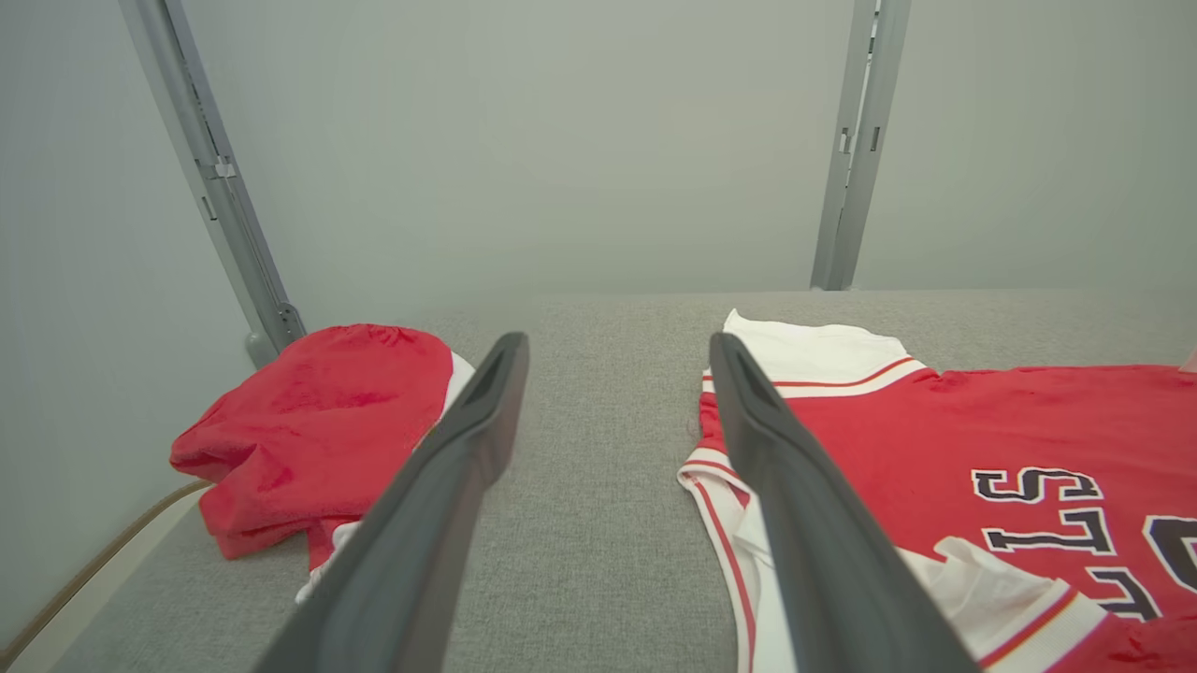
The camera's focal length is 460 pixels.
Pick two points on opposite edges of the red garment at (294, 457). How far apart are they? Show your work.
True span ≈ 19.3 cm
Endpoints: (213, 536), (423, 333)
Apparent span = √((423 − 213)² + (536 − 333)²) = 292 px
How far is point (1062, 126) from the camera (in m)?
0.651
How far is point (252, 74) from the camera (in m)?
0.676
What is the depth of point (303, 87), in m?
0.684
